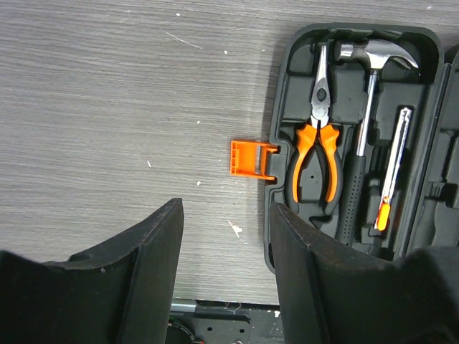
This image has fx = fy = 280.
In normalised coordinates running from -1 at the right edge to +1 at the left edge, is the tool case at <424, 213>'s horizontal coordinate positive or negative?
negative
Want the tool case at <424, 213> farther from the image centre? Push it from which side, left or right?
left
